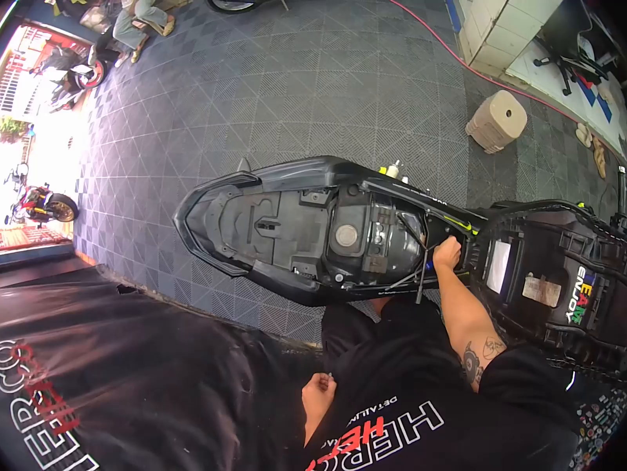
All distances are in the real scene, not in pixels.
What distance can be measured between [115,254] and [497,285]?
275.1 centimetres

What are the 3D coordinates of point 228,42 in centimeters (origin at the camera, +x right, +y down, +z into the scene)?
(-65.7, -153.5, 137.1)

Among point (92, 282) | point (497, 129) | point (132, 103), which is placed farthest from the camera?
point (132, 103)

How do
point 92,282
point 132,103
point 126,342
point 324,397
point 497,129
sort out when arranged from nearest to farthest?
point 324,397 → point 497,129 → point 126,342 → point 92,282 → point 132,103

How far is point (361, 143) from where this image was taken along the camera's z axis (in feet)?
4.279

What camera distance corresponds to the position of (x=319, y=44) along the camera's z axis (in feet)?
4.095

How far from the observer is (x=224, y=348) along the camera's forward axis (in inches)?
47.98

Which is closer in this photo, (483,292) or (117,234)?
(483,292)

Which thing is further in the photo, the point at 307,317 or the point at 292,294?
the point at 307,317

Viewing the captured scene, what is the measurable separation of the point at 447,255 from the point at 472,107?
1.187m

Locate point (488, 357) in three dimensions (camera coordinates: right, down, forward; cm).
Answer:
(24.1, 16.6, 23.1)

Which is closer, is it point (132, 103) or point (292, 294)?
point (292, 294)

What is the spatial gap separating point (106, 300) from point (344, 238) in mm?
1884

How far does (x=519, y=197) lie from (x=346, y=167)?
4.233 feet

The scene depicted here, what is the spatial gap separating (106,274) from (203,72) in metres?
2.130

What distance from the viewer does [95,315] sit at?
108.5 cm

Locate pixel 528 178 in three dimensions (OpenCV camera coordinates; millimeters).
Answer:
(1355, -346, 1022)

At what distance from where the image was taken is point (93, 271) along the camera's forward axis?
66.17 inches

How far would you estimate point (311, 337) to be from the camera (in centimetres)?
150.5

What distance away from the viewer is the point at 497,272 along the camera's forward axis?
0.423 m

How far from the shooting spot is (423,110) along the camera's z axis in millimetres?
1192

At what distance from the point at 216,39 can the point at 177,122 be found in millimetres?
823

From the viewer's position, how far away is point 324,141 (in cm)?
133.1
